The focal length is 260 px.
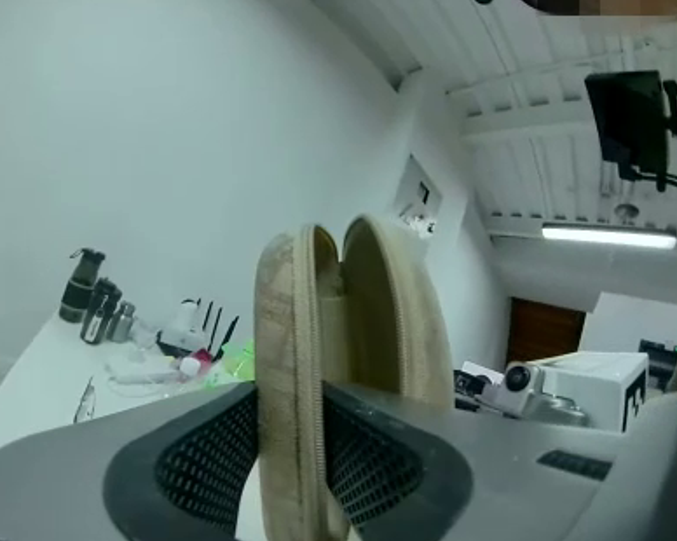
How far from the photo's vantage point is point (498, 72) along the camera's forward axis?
1465 millimetres

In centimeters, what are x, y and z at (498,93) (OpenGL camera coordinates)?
(122.2, 125.1, -163.5)

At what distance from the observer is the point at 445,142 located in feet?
5.956

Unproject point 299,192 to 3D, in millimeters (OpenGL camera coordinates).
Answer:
(-191, 393, -1294)

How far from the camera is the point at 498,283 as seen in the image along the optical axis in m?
4.033

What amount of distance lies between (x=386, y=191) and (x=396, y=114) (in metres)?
0.645

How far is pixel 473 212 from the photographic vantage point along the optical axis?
3.010 meters

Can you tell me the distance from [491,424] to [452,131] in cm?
228.3

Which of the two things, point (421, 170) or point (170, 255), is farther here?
point (421, 170)

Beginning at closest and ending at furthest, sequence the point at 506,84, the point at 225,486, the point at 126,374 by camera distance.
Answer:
the point at 225,486, the point at 126,374, the point at 506,84

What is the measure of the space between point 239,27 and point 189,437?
5.040ft

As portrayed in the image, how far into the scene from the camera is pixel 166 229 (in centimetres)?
90.3

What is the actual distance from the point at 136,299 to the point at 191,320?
0.848 feet

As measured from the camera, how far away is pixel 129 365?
562mm

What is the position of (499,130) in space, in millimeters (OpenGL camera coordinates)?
(1267, 1032, -1790)

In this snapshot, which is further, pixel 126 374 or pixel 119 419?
pixel 126 374

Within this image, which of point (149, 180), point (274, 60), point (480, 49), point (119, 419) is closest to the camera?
point (119, 419)

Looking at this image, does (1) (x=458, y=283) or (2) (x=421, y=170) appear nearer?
(2) (x=421, y=170)

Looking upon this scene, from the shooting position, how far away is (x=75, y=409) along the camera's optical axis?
1.085 feet

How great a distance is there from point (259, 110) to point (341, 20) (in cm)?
97.0

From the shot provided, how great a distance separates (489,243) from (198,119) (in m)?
3.725

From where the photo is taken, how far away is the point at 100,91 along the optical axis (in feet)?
2.024

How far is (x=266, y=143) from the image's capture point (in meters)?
1.130
